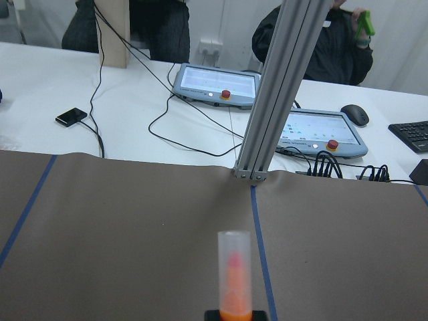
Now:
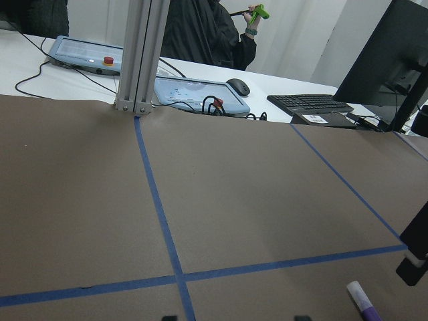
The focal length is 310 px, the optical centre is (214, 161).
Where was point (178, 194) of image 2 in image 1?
[290, 291]
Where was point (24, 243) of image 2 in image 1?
out of view
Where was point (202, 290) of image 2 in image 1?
out of view
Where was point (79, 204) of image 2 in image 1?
[205, 298]
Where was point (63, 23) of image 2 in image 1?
[186, 45]
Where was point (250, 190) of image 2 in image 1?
[362, 288]
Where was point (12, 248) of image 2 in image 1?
out of view
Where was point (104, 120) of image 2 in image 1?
[224, 190]
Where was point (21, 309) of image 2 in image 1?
out of view
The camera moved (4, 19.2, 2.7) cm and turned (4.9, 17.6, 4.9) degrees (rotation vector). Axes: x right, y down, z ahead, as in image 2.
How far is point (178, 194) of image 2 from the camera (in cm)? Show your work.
Same point in image 1: (290, 291)
Lens distortion: small
With the camera's turn undone = (290, 291) rotated by (-4.9, -17.6, -4.9) degrees = (206, 316)
Parallax in y = 316 − 194 = 122 px
Pixels from centre = 316 − 161 = 155 px
Depth = (focal length × move down − pixels from centre × move ahead) / parallax = (310 × 19.2 − 155 × 2.7) / 122 = (5952 − 418.5) / 122 = 5533.5 / 122 = 45.4 cm
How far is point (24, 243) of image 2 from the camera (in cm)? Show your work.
Same point in image 1: out of view, so can't triangulate
Estimated depth ≈ 32.9 cm
